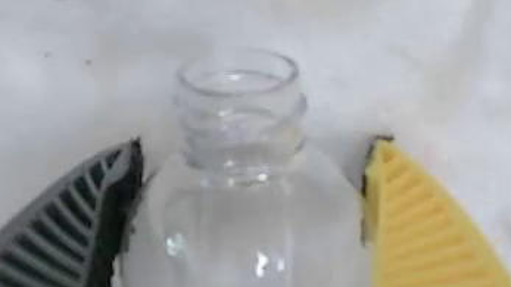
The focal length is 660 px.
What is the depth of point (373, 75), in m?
0.120
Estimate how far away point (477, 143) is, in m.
0.124
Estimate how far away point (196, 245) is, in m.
0.106
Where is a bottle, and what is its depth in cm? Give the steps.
Pixel: (246, 259)
Edges: (130, 230), (360, 230)
Size in pixels = 360 - 130 = 230 px
True size: about 3.8 cm
Distance = focal length * true size / size in pixels = 660 * 3.8 / 230 = 10.9 cm
